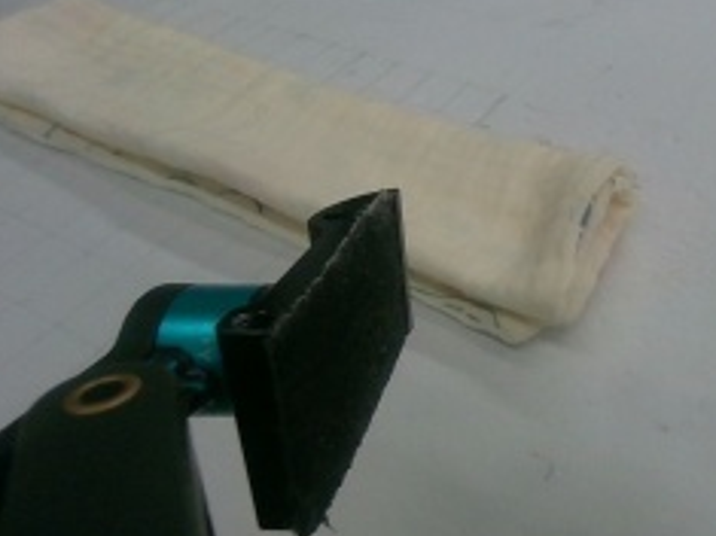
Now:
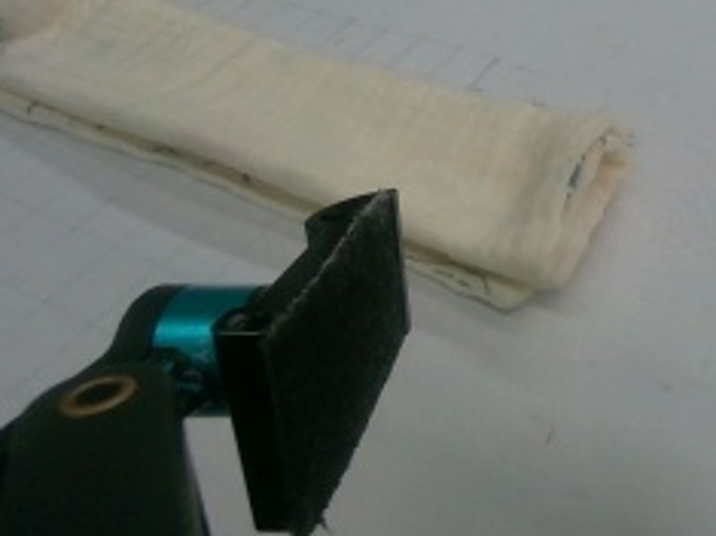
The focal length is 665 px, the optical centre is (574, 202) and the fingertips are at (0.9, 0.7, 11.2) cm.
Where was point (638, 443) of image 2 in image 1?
[636, 482]
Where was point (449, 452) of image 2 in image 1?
[454, 484]
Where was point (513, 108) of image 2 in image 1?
[523, 146]
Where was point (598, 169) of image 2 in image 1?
[607, 209]
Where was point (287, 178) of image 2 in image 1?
[303, 209]
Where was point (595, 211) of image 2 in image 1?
[603, 251]
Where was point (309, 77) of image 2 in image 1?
[324, 110]
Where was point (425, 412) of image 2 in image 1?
[433, 444]
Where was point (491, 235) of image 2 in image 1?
[506, 273]
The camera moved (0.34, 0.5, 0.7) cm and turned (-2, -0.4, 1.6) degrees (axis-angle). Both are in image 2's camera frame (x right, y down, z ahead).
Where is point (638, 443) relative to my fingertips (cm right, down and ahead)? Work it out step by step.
Match in image 1: (636, 482)
Lens distortion: small
With the camera's turn undone = (636, 482) rotated by (2, 0.4, -1.6) degrees = (647, 453)
Shift in y = 453 - 443 = 10 px
Pixels from centre = 453 - 202 = 251 px
Depth = (focal length * move down - pixels from centre * move ahead) / shift = (665 * 0.5 - 251 * 0.7) / 10 = (332.5 - 175.7) / 10 = 156.8 / 10 = 15.7 cm
Right of the camera = (x - centre x) * depth / focal length = (638 - 574) * 15.7 / 665 = 1.5 cm
Down from the camera = (y - centre y) * depth / focal length = (443 - 202) * 15.7 / 665 = 5.7 cm
From the fingertips = (right, down, depth) - fingertips = (1.5, 5.7, 15.7) - (0.9, 0.7, 11.2) = (0.6, 5.0, 4.5) cm
Between the fingers? no
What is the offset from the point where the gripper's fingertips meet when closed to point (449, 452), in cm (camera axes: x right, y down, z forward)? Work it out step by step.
Match in image 1: (454, 484)
Lens distortion: small
With the camera's turn undone = (454, 484) rotated by (2, 0.4, -1.6) degrees = (468, 460)
Shift in x = 468 - 449 = 19 px
Pixels from centre = 468 - 574 = -106 px
Depth = (focal length * move right - pixels from centre * move ahead) / shift = (665 * 0.34 - (-106) * 0.7) / 19 = (226.1 - (-74.2)) / 19 = 300.3 / 19 = 15.8 cm
Right of the camera = (x - centre x) * depth / focal length = (449 - 574) * 15.8 / 665 = -3.0 cm
Down from the camera = (y - centre y) * depth / focal length = (452 - 202) * 15.8 / 665 = 5.9 cm
From the fingertips = (right, down, depth) - fingertips = (-3.0, 5.9, 15.8) - (0.9, 0.7, 11.2) = (-3.9, 5.2, 4.6) cm
Between the fingers? no
